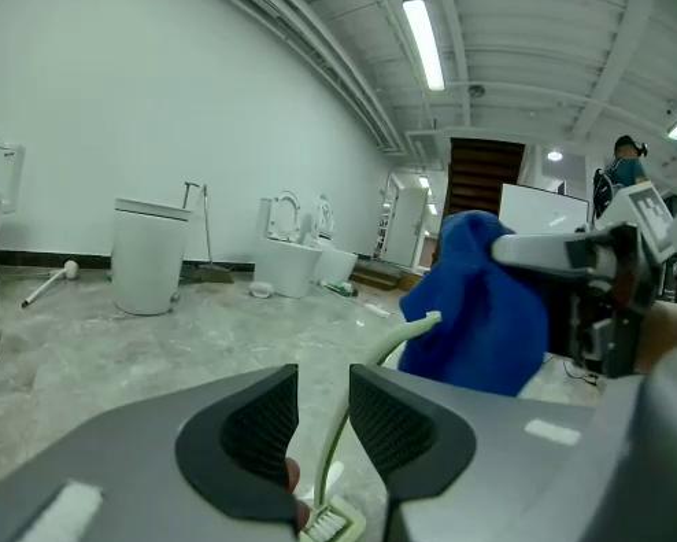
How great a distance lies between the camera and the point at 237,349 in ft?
2.215

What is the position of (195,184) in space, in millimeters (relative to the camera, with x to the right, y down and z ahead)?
(-1010, -619, 1211)

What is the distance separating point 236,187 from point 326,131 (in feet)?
4.404

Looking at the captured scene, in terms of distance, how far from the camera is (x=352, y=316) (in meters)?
1.359

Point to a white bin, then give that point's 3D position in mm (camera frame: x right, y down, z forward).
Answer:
[145,260], at (-722, -41, 596)

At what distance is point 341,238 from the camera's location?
2985 mm

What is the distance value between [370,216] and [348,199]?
30.63 inches

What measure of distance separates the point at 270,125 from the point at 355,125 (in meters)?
1.475

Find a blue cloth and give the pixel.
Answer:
(480, 314)

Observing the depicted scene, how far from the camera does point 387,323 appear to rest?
53.25 inches

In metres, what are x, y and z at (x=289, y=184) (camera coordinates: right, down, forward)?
(-0.493, -0.892, 1.992)

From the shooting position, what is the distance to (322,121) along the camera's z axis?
2064mm

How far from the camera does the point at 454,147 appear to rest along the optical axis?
3.153m

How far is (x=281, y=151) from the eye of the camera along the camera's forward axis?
1.787m

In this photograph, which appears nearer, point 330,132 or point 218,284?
point 218,284

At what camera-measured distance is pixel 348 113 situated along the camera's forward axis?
2.362 meters

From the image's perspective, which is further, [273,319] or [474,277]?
[273,319]

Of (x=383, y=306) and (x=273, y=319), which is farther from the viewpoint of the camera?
(x=383, y=306)

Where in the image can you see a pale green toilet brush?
[328, 453]

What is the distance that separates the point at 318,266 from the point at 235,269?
0.787m
